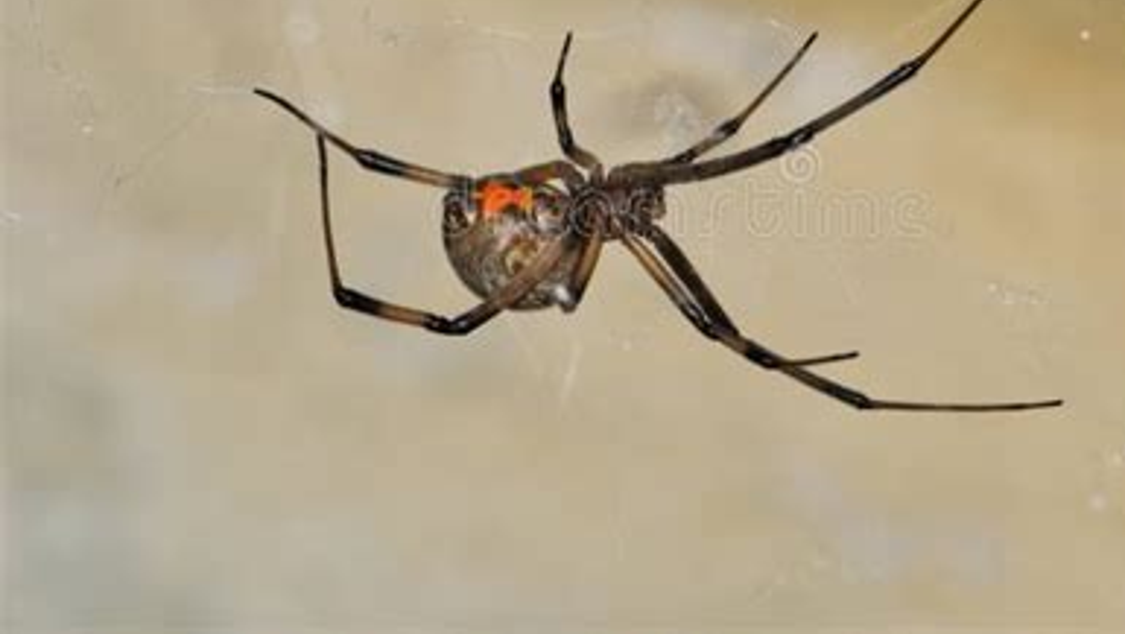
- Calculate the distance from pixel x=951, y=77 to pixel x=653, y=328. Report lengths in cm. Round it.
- 2cm
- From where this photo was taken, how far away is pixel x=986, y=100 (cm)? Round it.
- 14cm
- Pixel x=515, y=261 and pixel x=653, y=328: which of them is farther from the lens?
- pixel x=653, y=328
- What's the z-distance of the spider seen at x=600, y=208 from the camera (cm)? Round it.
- 13cm
